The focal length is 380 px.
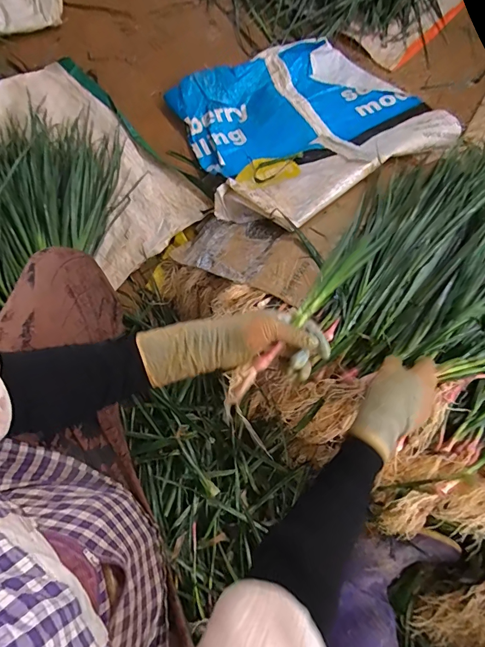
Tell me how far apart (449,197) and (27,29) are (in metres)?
1.192

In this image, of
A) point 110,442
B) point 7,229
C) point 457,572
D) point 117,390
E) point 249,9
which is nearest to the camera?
point 117,390

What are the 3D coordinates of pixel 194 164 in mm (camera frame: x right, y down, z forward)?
(-119, -390, 921)

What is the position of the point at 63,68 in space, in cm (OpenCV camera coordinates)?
(-47.8, -68.2, 100.5)

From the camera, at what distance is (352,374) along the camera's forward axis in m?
0.586

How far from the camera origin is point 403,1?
3.229ft

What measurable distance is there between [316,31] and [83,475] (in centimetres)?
114.8

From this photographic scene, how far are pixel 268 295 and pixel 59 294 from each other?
1.049 feet

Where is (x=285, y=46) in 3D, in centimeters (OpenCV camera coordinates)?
(11.1, -71.5, 96.9)

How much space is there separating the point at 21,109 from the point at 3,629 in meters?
1.141

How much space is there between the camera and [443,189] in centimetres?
65.8

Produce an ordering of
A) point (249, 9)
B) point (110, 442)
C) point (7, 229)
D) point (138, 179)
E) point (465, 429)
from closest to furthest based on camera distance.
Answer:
point (110, 442) → point (465, 429) → point (7, 229) → point (138, 179) → point (249, 9)

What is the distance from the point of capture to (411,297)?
601 millimetres

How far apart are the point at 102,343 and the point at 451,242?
1.853 feet

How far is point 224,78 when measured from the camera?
3.071 ft

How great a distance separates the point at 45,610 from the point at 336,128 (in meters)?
1.020

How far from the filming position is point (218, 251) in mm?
750

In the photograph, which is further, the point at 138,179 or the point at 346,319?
the point at 138,179

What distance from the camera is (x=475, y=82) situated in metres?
0.932

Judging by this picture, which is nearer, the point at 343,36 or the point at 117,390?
the point at 117,390

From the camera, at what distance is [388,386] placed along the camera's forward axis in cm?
46.3

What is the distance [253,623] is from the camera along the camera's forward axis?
0.293 meters

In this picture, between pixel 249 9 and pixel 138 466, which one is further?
pixel 249 9
